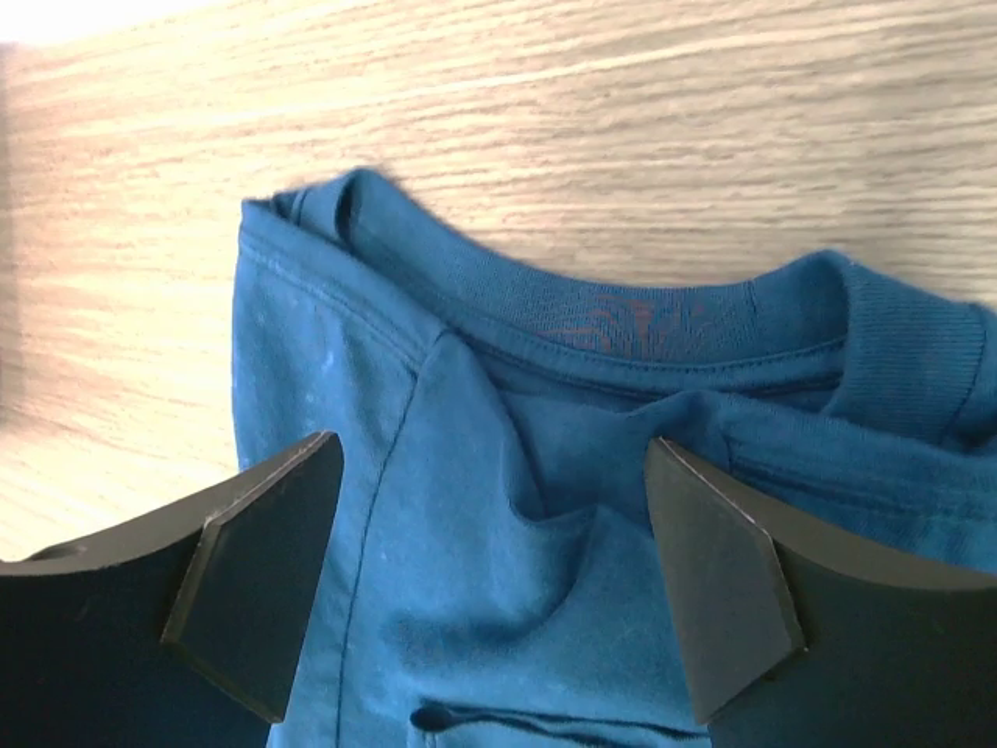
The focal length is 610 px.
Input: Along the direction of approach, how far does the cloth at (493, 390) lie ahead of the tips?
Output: 0.018 meters
